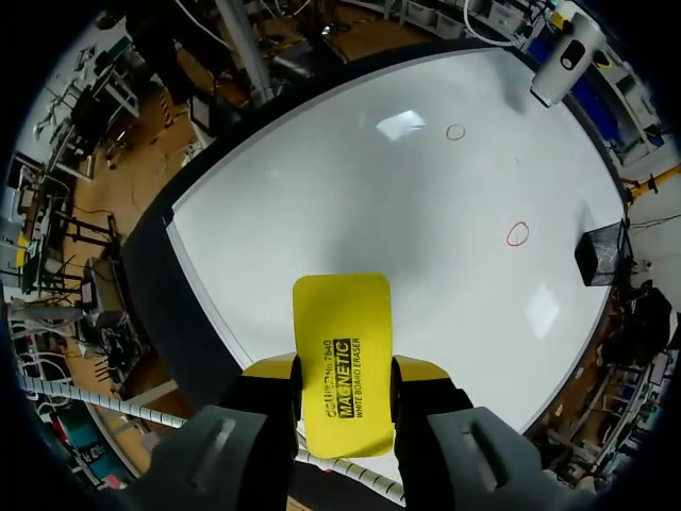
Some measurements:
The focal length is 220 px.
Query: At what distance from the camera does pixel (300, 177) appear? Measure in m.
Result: 0.235 m
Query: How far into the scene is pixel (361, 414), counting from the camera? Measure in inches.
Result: 3.5 in
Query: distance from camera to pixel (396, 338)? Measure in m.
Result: 0.212 m
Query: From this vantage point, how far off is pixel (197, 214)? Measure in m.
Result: 0.234 m
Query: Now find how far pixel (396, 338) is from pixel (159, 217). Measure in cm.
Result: 35.3 cm
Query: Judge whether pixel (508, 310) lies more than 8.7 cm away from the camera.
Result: yes
